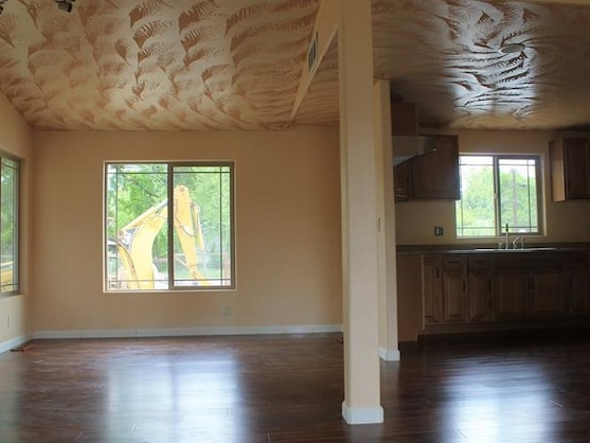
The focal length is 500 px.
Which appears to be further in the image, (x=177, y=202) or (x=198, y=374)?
(x=177, y=202)

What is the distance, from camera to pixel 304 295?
587 cm

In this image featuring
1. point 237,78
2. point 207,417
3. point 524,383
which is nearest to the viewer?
point 207,417

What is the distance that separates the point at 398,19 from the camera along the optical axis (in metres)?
3.27

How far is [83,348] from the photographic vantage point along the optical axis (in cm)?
512

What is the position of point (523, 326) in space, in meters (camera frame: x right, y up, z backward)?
(2.56, -1.18, -5.64)

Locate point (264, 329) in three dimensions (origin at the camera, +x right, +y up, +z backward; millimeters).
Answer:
(-353, -1236, -5807)

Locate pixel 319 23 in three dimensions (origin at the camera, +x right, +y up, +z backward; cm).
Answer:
(18, 143, -364)

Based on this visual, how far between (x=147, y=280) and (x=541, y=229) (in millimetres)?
4847

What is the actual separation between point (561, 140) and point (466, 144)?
1116 millimetres

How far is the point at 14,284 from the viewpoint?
5.42 meters

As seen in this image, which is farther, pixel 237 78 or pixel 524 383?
pixel 237 78

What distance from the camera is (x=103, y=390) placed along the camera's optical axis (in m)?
3.66

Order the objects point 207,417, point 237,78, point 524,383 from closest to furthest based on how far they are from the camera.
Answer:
1. point 207,417
2. point 524,383
3. point 237,78

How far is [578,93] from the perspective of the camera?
4857 millimetres

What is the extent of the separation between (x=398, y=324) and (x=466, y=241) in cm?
176

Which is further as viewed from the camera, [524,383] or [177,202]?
[177,202]

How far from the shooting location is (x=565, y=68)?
4.17 m

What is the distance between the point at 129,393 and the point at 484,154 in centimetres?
487

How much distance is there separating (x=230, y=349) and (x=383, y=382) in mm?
1801

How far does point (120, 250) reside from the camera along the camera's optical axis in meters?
5.86

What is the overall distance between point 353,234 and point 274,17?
5.94 feet

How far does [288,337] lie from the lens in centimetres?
557
